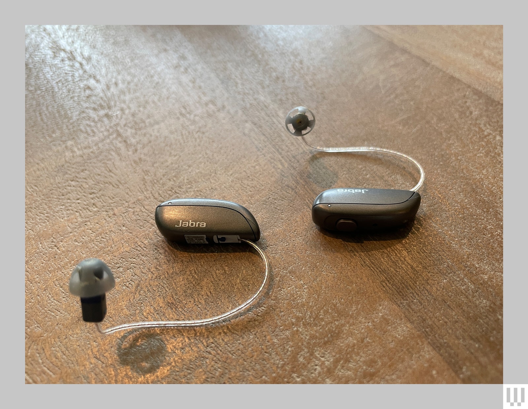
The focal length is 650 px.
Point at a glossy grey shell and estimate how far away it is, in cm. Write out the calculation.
Position in the image: (364, 207)
Endpoints: (311, 210), (419, 205)
Size in pixels = √((419 - 311)² + (210 - 205)²) = 108 px
Physical size ≈ 2.6 cm
Depth = focal length × physical size / size in pixels = 650 × 2.6 / 108 = 15.6 cm
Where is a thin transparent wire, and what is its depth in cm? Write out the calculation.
Position in the image: (196, 321)
Endpoints: (103, 334), (268, 278)
Size in pixels = √((268 - 103)² + (334 - 278)²) = 174 px
Physical size ≈ 3.9 cm
Depth = focal length × physical size / size in pixels = 650 × 3.9 / 174 = 14.6 cm
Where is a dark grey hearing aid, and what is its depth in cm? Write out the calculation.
Position in the image: (183, 233)
Endpoints: (82, 303), (253, 217)
Size in pixels = √((253 - 82)² + (303 - 217)²) = 191 px
Physical size ≈ 4.5 cm
Depth = focal length × physical size / size in pixels = 650 × 4.5 / 191 = 15.3 cm
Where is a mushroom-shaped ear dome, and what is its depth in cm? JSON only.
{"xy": [91, 278], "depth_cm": 13.3}
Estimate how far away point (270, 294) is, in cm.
15.0
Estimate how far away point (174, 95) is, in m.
0.20
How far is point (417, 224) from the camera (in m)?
0.16
